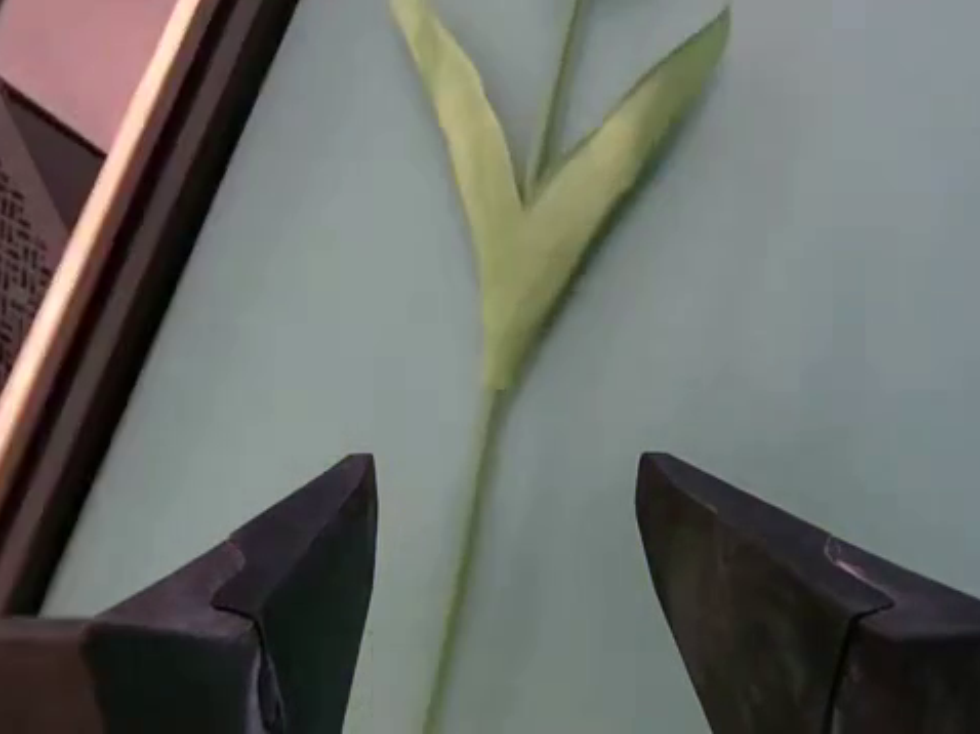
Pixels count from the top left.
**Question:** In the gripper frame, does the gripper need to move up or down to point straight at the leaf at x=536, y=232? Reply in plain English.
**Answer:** In gripper coordinates, the vertical direction toward the leaf at x=536, y=232 is up.

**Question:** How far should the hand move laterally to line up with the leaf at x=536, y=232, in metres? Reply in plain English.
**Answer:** Laterally, the leaf at x=536, y=232 lies away from the gripper tips by 0.011 m to the right.

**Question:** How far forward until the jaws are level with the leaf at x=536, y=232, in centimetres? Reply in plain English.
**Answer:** For the fingertips to be even with the leaf at x=536, y=232, the arm must advance 5.9 cm.

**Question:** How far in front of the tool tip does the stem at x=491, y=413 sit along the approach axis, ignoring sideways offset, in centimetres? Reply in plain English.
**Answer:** The fingertips would come level with the stem at x=491, y=413 after a forward move of 5.2 cm.

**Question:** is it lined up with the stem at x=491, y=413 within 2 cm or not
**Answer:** yep

